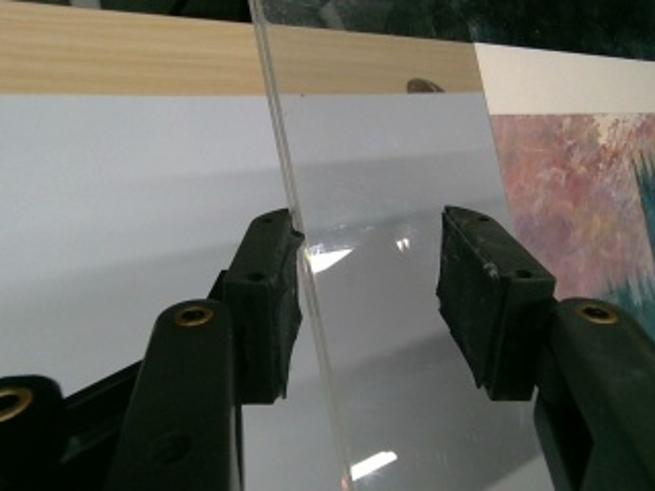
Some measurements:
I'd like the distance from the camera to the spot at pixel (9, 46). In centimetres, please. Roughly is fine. Roughly 26 centimetres from the viewpoint.
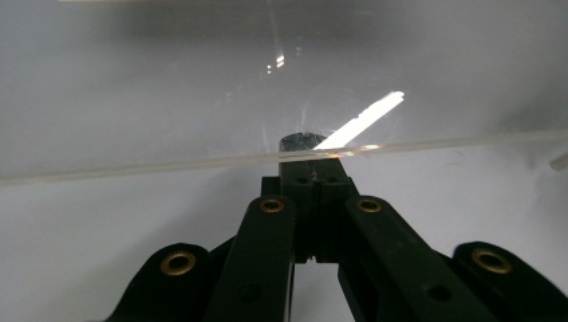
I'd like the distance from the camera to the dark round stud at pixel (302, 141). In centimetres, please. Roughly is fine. Roughly 12 centimetres from the viewpoint.
